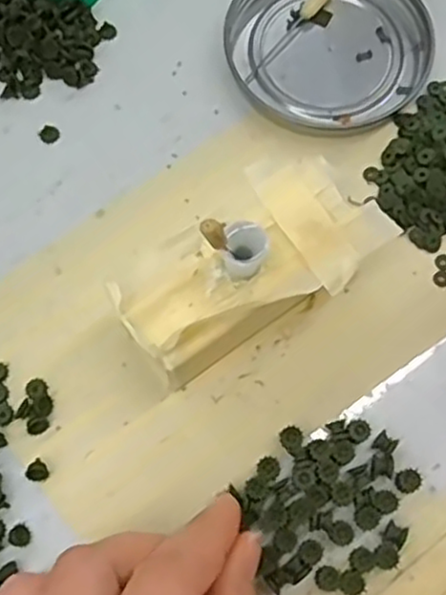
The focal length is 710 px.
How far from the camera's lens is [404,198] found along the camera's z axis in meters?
0.26

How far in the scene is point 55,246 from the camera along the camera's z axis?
259mm

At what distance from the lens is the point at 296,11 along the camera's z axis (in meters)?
0.29

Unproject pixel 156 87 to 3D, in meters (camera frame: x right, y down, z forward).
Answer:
(-0.026, -0.082, 0.278)

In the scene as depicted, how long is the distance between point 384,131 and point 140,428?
0.14 metres

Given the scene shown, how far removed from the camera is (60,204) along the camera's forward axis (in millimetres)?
263

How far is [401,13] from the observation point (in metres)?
0.28

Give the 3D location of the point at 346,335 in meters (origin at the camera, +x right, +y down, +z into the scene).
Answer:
(0.043, 0.013, 0.249)

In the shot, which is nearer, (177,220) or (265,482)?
(265,482)

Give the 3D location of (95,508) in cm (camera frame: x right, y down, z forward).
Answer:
(-4.1, 6.8, 23.1)

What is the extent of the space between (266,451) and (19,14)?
189 millimetres

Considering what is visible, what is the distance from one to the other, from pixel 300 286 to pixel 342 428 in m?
0.05

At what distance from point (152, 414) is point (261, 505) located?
0.05m

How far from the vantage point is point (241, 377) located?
0.801 ft

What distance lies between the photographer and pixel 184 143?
10.63 inches

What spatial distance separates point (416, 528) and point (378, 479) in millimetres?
19

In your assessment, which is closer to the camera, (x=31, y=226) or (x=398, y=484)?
(x=398, y=484)

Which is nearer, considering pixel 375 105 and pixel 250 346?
pixel 250 346

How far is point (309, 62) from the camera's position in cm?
28.0

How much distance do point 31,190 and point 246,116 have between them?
87 mm

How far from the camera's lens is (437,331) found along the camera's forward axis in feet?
0.82
